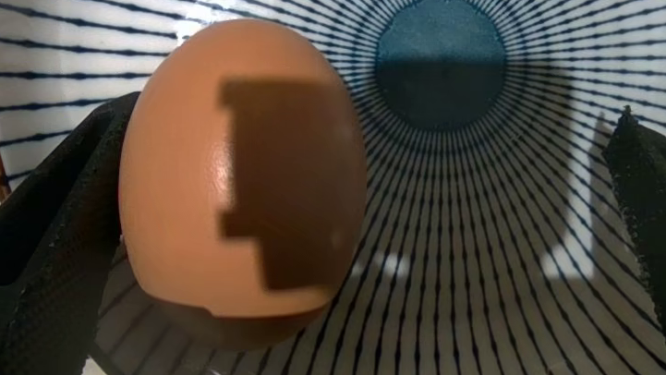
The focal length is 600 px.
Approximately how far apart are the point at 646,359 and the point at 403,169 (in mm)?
69

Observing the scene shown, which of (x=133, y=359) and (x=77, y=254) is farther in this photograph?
(x=133, y=359)

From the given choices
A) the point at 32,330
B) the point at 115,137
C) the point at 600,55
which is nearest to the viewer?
the point at 32,330

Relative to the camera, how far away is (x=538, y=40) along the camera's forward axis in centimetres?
13.4

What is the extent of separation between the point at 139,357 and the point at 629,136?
10.6 centimetres

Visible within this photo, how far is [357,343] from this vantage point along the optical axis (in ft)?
0.444

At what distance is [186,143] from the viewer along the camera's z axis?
3.34 inches

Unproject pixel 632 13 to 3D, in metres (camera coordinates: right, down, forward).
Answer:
(0.068, -0.040, 0.134)

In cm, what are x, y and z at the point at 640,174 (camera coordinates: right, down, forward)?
(5.7, -0.3, 11.0)

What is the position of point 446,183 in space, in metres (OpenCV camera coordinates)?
(0.026, -0.001, 0.137)

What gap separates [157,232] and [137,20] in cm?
5.1

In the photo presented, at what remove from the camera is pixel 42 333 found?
8.0cm

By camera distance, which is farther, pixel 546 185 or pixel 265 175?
pixel 546 185

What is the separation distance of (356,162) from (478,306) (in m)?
0.060

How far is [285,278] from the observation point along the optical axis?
0.092 meters

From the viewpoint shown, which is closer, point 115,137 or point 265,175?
point 265,175

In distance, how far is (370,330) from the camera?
5.37 inches

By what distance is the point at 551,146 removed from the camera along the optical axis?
5.45 inches

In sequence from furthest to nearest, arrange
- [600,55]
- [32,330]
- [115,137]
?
[600,55], [115,137], [32,330]

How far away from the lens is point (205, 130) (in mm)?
85

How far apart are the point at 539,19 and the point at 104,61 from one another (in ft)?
0.310

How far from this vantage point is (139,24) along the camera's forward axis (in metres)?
0.117
